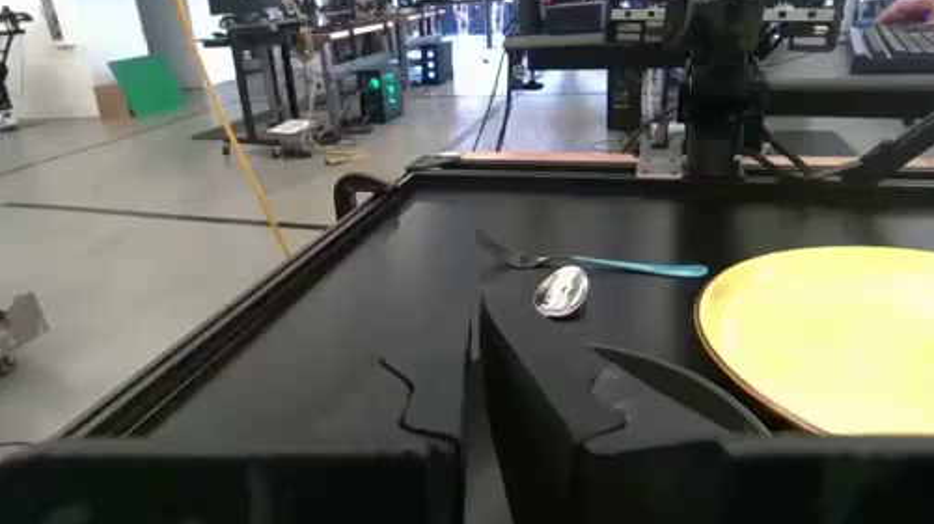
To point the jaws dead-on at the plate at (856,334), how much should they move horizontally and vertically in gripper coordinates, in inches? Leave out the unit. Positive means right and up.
+10.8, -6.0
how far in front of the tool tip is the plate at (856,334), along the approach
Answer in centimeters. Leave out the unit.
24.4
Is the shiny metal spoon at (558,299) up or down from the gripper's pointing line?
down
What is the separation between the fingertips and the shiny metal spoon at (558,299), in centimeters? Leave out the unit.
37.6
